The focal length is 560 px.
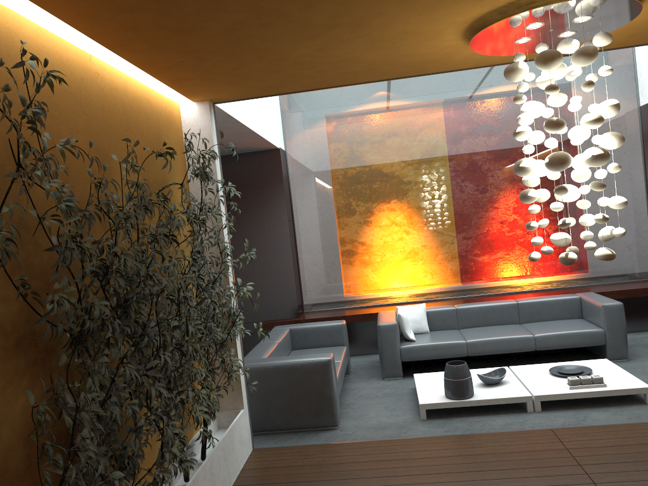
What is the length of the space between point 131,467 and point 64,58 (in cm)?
212

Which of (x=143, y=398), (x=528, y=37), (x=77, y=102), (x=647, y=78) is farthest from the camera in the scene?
(x=647, y=78)

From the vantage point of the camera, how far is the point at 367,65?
13.5 feet

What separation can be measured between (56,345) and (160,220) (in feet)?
2.99

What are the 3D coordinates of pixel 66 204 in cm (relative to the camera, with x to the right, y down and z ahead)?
(-109, -17, 239)

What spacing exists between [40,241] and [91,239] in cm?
29

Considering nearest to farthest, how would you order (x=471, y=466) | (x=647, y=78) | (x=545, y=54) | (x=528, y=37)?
(x=545, y=54)
(x=528, y=37)
(x=471, y=466)
(x=647, y=78)

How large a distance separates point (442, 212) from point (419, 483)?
4802 millimetres

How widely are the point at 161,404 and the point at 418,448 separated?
254cm

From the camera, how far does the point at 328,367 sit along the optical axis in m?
5.10

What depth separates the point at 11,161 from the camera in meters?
2.44

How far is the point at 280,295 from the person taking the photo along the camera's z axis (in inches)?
311

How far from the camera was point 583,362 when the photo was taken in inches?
231

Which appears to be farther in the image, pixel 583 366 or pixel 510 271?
pixel 510 271

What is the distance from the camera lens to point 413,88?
26.4 feet

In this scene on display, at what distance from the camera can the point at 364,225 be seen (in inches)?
323

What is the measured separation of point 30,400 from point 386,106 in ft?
22.8

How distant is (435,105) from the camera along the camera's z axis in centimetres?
804

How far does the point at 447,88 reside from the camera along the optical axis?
8.01 meters

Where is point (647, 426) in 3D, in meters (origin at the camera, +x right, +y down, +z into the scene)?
(2.55, 1.45, 4.42)

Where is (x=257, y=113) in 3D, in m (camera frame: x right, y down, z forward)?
(-0.78, -1.52, 6.61)

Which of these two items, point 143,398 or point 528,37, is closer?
point 143,398

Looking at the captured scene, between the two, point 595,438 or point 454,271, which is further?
point 454,271
